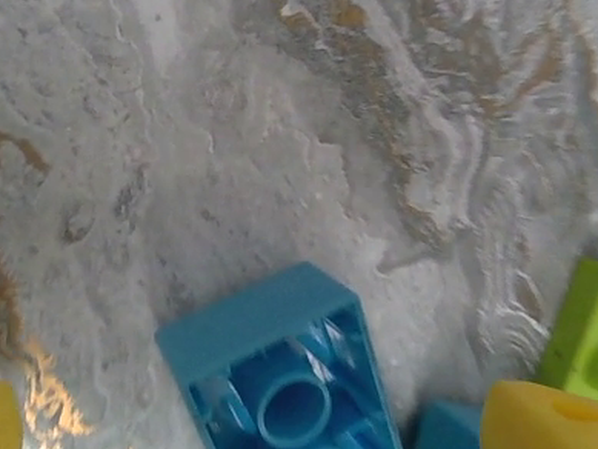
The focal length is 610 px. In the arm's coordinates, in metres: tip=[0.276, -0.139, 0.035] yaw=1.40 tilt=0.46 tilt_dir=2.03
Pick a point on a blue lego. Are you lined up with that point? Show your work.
Blue lego: at (295, 409)
Spot straight below the gripper: (240, 403)
Offset right in the image: about 0.010 m
Offset up in the image: about -0.003 m
Image right, in the arm's axes = (cos(yaw), sin(yaw)) = (cos(1.40), sin(1.40)) = (0.170, 0.985)
Image up, in the arm's axes = (-sin(yaw), cos(yaw)) = (-0.985, 0.170)
Move = offset right * image right + offset up * image up = 0.010 * (0.170, 0.985) + (-0.003) * (-0.985, 0.170) = (0.005, 0.009) m
New position = tip + move = (0.276, -0.139) + (0.005, 0.009) = (0.281, -0.130) m
Distance to move = sqrt(0.005^2 + 0.009^2) = 0.010 m
Lined up (within 0.02 m)? 0.010 < 0.02, so yes
